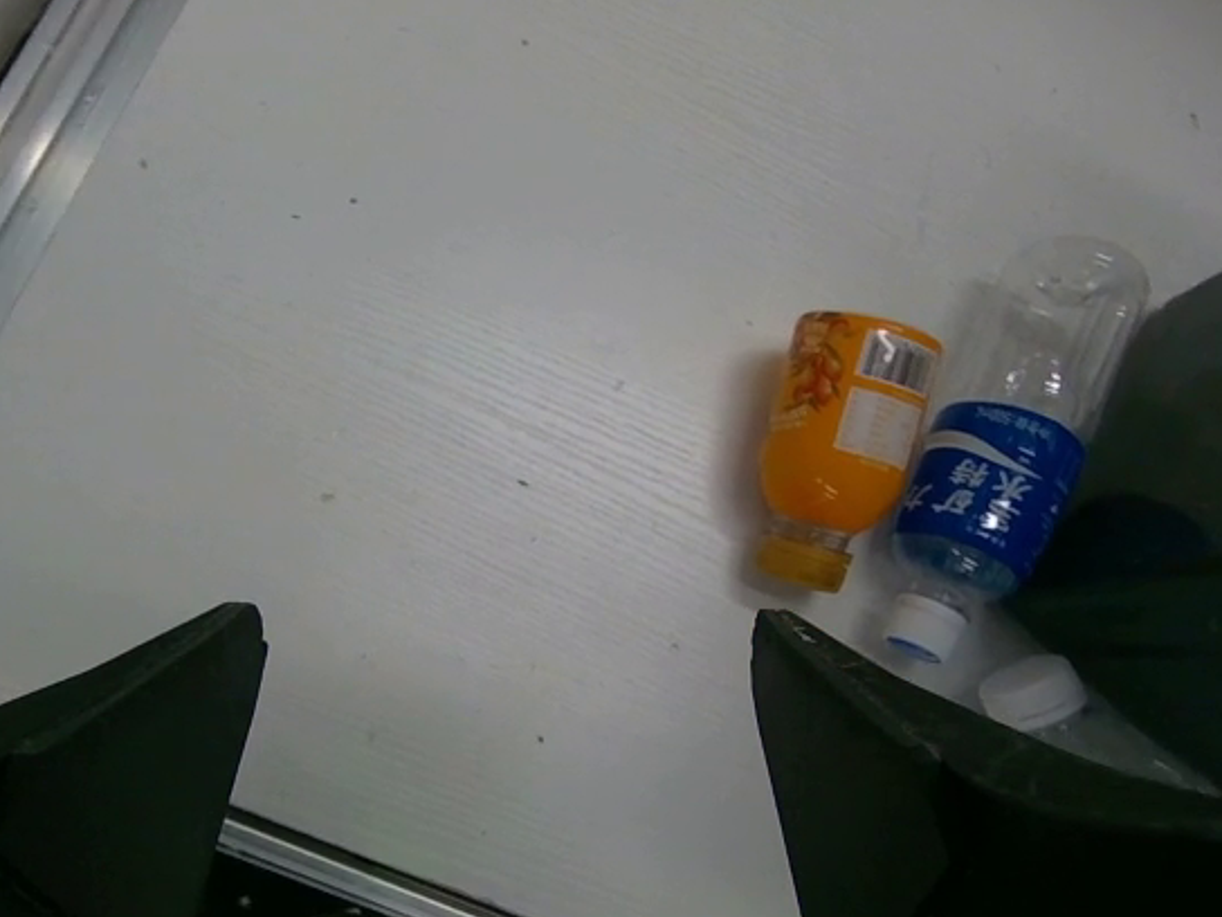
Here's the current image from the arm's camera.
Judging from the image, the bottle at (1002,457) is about 212 mm long.
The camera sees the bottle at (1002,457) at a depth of 379 mm.
